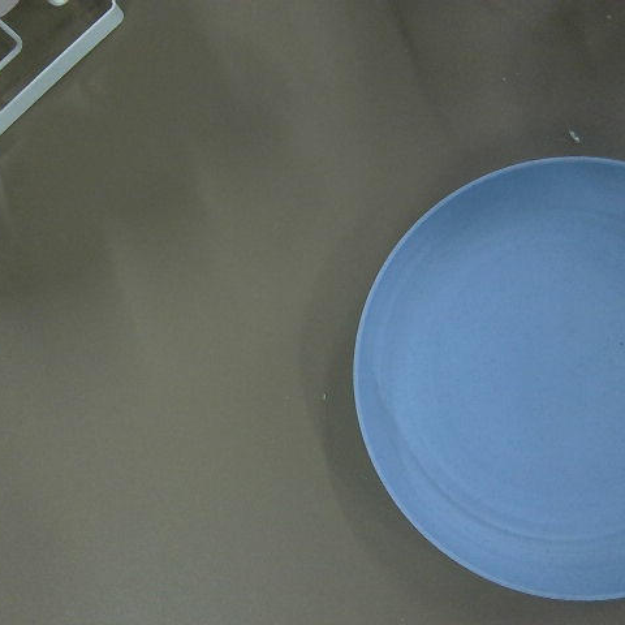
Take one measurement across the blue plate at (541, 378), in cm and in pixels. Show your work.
True span ≈ 23.1 cm
Opposite edges: (531, 162), (531, 593)
Apparent span = 593 - 162 = 431 px
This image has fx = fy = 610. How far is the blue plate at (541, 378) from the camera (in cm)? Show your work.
Depth = focal length · true span / apparent span = 610 · 23.1 / 431 = 32.7 cm
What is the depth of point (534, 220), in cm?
33.7
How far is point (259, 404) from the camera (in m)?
0.351
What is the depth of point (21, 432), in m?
0.362
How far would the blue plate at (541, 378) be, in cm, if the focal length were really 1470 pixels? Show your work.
Depth = focal length · true span / apparent span = 1470 · 23.1 / 431 = 78.8 cm
